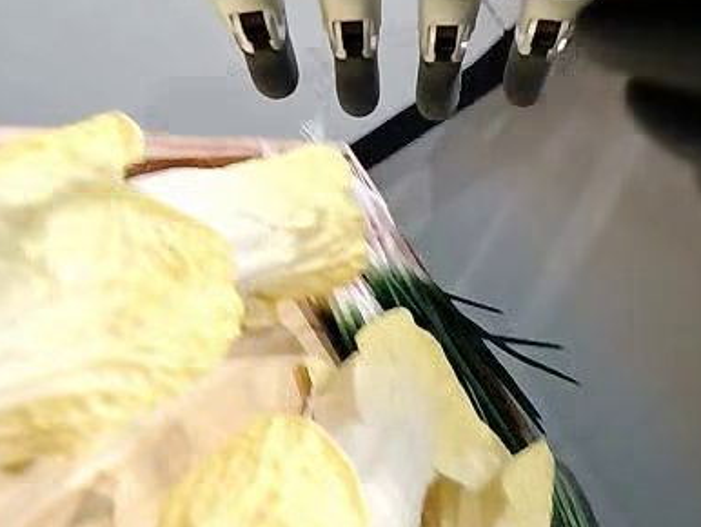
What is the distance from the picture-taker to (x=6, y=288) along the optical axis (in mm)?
119

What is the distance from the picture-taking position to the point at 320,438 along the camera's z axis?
0.121 m

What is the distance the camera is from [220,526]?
0.106m

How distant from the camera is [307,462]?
0.381ft

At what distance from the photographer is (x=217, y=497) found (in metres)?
0.107

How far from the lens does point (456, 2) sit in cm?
13.2
